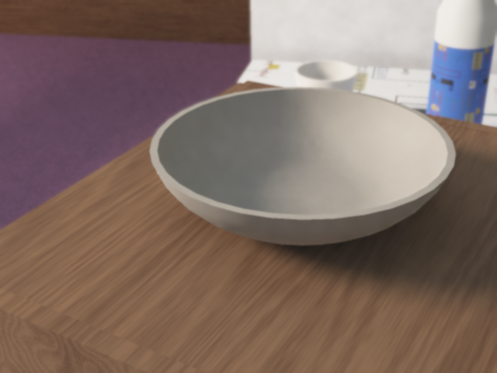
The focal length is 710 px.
Q: Could you estimate how far the spot at (422, 96) is from the camera?
A: 1.157 metres
Q: For my depth test, please say which of the bowl at pixel (302, 163) and the spot at (100, 43) is the farther object.
A: the spot at (100, 43)
Q: Where along the depth axis is the spot at (12, 358), counting from the camera?
A: 0.252 metres
Q: Would the spot at (342, 209) be farther from the viewpoint than the spot at (387, 214)? Answer yes or no.
A: yes
Q: i need the depth for the spot at (107, 101)
A: 3.299 metres
